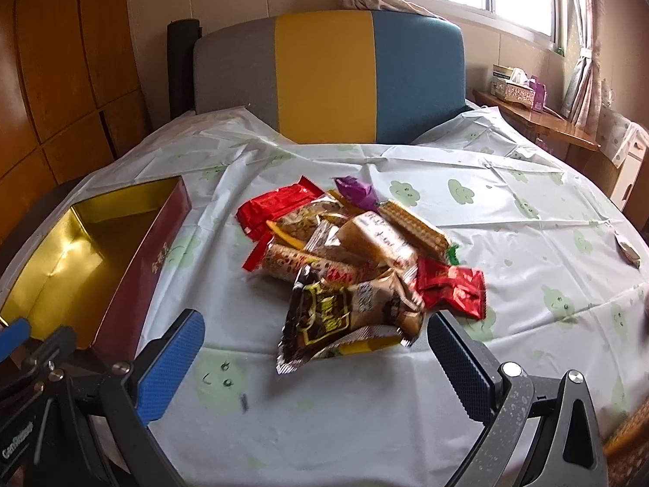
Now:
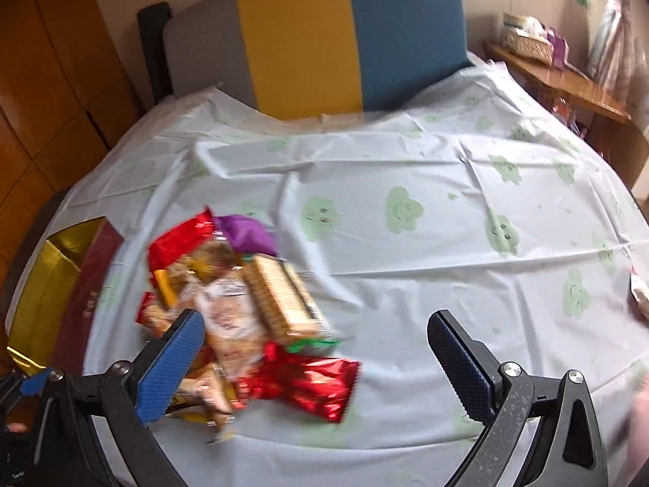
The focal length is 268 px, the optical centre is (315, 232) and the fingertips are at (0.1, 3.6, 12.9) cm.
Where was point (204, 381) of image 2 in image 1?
[392, 280]
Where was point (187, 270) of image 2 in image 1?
[311, 217]
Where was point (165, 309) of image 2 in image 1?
[293, 247]
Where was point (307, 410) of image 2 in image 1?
[461, 310]
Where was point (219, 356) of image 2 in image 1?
[391, 264]
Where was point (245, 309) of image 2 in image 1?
[394, 234]
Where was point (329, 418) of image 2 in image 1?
[478, 314]
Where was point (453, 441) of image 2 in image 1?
[555, 321]
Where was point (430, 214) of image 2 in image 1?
[479, 195]
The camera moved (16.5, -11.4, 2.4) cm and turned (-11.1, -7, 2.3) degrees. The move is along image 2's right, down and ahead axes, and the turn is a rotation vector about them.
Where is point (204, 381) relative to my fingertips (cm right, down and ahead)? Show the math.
Match in image 1: (392, 280)
Lens distortion: too large to triangulate
Depth ≈ 16.3 cm
Right of the camera ≈ -8.2 cm
Down from the camera ≈ 11.0 cm
From the fingertips = (right, down, depth) - fingertips = (-8.2, 11.0, 16.3) - (0.1, 3.6, 12.9) = (-8.3, 7.4, 3.4) cm
Between the fingers? no
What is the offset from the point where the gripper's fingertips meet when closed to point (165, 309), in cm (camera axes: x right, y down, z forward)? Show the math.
Match in image 1: (293, 247)
Lens distortion: too large to triangulate
Depth ≈ 23.8 cm
Right of the camera ≈ -15.6 cm
Down from the camera ≈ 8.0 cm
From the fingertips = (right, down, depth) - fingertips = (-15.6, 8.0, 23.8) - (0.1, 3.6, 12.9) = (-15.7, 4.4, 10.9) cm
Between the fingers? no
